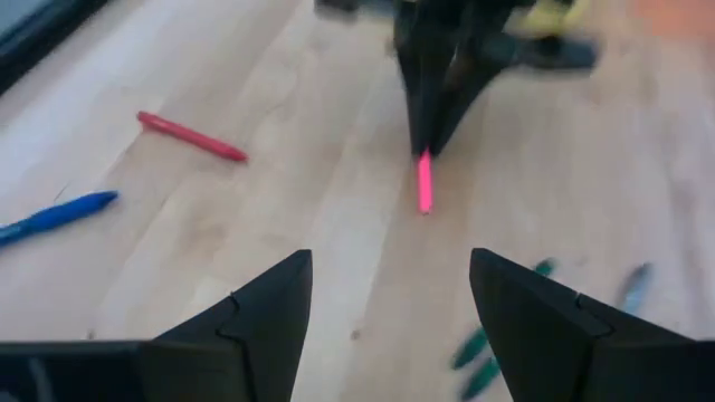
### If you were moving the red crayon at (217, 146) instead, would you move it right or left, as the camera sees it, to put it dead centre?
right

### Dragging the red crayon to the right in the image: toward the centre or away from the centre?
toward the centre

